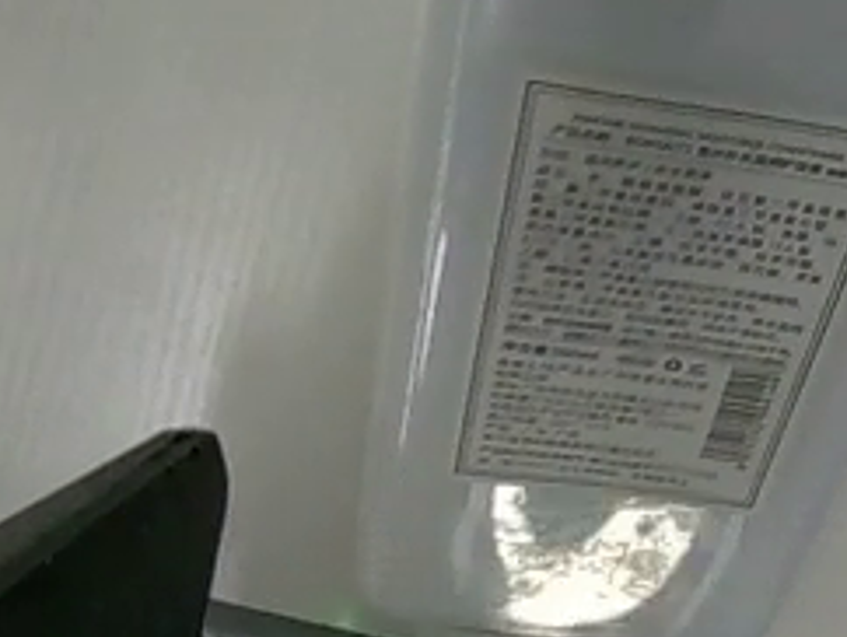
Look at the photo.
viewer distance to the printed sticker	7.3 inches
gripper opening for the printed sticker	1.8 inches
